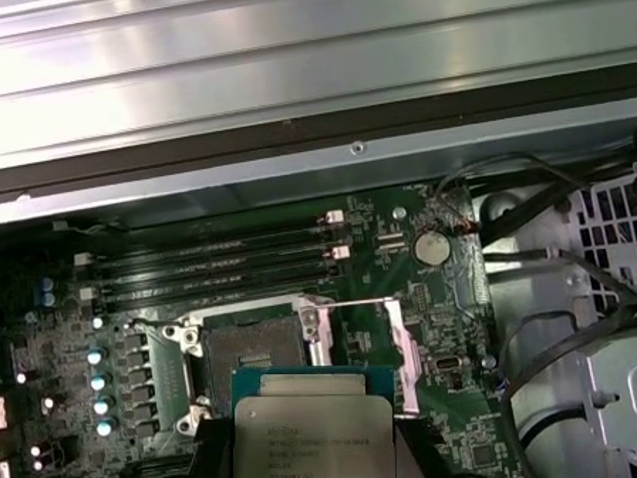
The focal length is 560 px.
Estimate how far from the lens the point at (x=84, y=336) is. No need to be exact.
Answer: 0.33 metres
Which is farther out, the point at (x=178, y=141) or the point at (x=440, y=424)?
Answer: The point at (x=440, y=424)
Need depth of the point at (x=233, y=339) from the camera. No need to be exact.
Answer: 0.33 metres
Given 0.2 metres, is the point at (x=37, y=255) nearer the camera than that? (yes/no)
Answer: No
